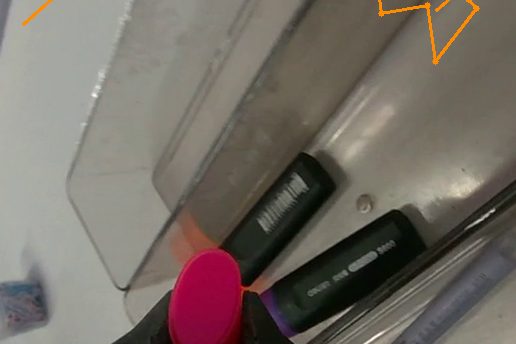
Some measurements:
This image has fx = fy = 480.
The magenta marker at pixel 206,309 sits twenty-six millimetres from the gripper's fingertips.
